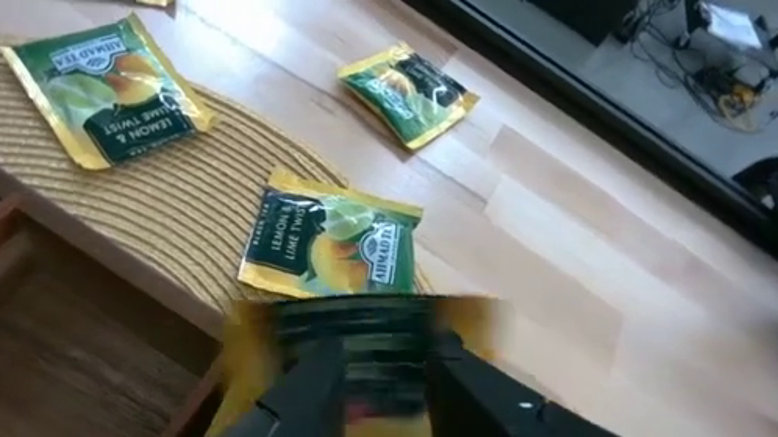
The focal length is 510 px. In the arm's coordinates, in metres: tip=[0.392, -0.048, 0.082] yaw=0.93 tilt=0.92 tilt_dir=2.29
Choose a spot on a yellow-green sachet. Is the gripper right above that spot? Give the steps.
Yellow-green sachet: at (105, 102)
Where the gripper would land: (392, 365)
Error right in the image ≈ -0.101 m
Error up in the image ≈ 0.143 m
Image right, in the arm's axes = (cos(yaw), sin(yaw)) = (cos(0.93), sin(0.93)) = (0.598, 0.802)
Image up, in the arm's axes = (-sin(yaw), cos(yaw)) = (-0.802, 0.598)
Move = error right * image right + error up * image up = -0.101 * (0.598, 0.802) + 0.143 * (-0.802, 0.598) = (-0.175, 0.005) m
New position = tip + move = (0.392, -0.048) + (-0.175, 0.005) = (0.217, -0.043) m
Distance to move = sqrt((-0.175)^2 + 0.005^2) = 0.175 m
Lined up (within 0.02 m)? 0.175 >= 0.02, so no
